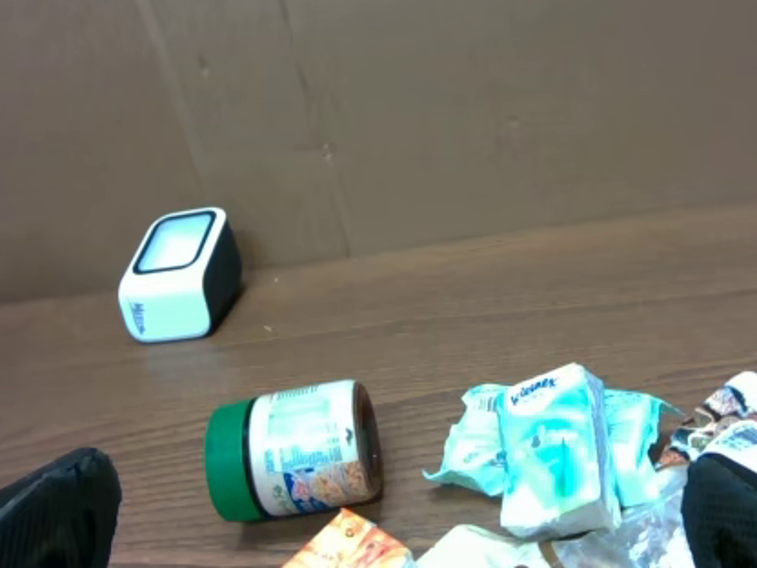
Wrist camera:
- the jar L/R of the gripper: Left.
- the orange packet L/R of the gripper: Left.
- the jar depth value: 11.8 inches.
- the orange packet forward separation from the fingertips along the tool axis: 4.7 inches.
